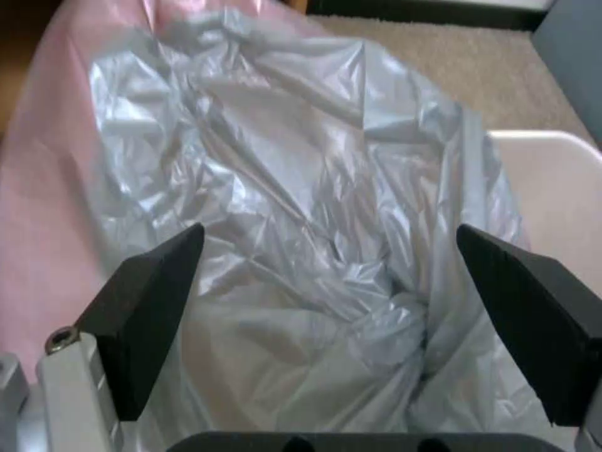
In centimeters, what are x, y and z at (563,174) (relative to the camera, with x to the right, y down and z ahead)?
(21.3, -3.0, 24.5)

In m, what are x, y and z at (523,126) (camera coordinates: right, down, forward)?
(0.555, -0.184, 0.757)

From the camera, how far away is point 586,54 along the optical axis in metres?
0.798

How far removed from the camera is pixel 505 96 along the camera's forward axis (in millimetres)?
790

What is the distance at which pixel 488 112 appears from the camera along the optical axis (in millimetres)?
747

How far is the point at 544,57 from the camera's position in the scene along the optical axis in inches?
35.51

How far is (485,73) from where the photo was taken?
80.9 cm

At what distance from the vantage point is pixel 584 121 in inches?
31.99

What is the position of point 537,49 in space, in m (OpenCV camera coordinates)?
(0.718, -0.398, 0.920)

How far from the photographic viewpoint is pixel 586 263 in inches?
9.96

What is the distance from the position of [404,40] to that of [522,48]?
1.358 feet

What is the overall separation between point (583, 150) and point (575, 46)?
2.804 ft

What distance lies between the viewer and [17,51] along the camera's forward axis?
1.384ft

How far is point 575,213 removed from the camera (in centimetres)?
25.2

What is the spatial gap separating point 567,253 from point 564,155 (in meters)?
0.069

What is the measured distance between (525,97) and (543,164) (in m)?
0.726
